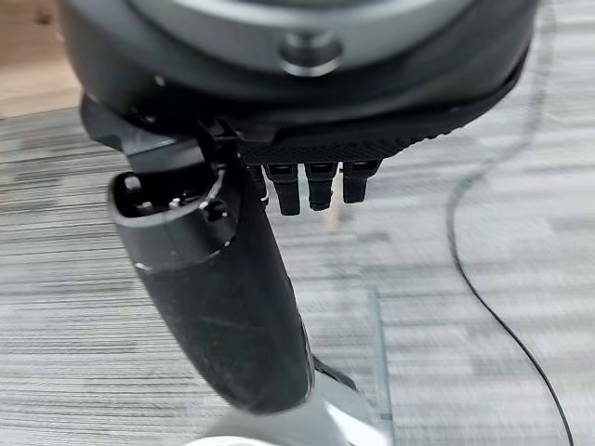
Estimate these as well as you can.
1. Would you say the point at x=99, y=193 sits under 1300 millimetres away from the camera?
yes
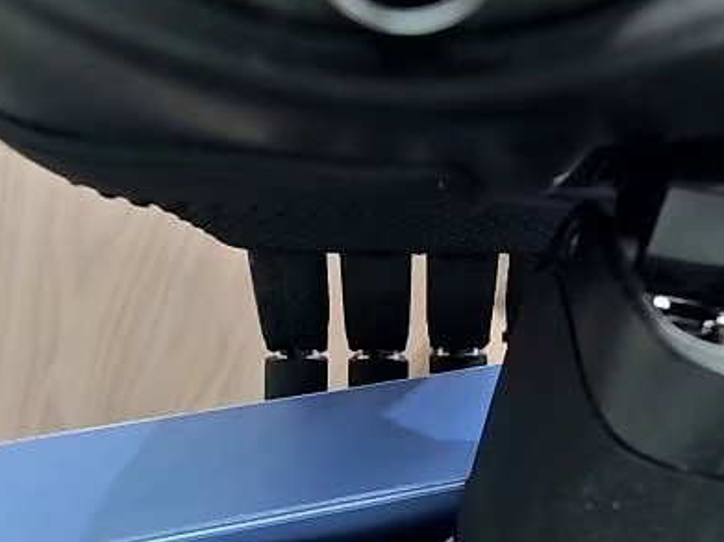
2. Would you say the point at x=365, y=359 sits under 100 millimetres away from the camera?
no
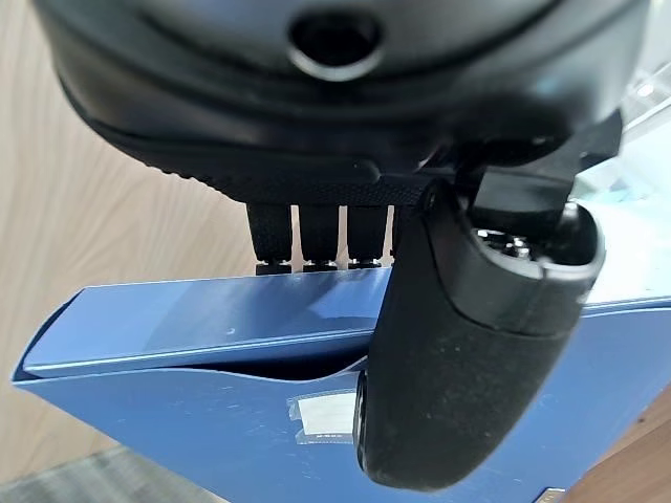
3. Would you say the point at x=354, y=326 sits under 200 millimetres away from the camera?
yes
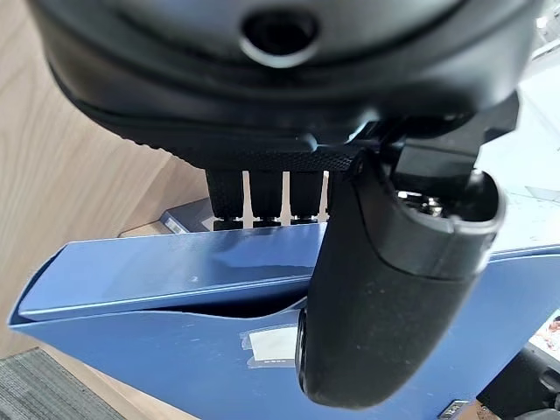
4. Would you say the point at x=488, y=264 sits under 200 millimetres away from the camera?
yes
